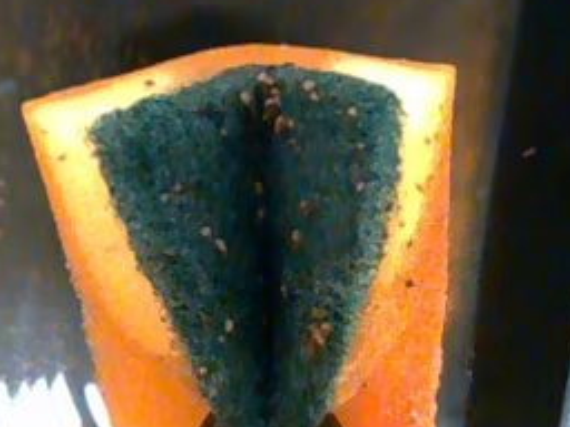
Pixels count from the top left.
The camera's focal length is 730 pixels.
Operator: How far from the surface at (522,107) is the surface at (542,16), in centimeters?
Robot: ~1.9 centimeters
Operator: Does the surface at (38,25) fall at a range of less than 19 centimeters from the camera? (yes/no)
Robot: Yes
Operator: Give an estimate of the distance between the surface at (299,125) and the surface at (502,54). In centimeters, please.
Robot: 8.9 centimeters or so.
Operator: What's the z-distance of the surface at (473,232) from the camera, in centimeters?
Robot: Approximately 16.4 centimeters.
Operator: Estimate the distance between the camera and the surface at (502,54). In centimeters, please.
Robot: The surface at (502,54) sits about 15.8 centimeters away.
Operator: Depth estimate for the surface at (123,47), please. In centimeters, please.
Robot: The surface at (123,47) sits about 14.7 centimeters away.
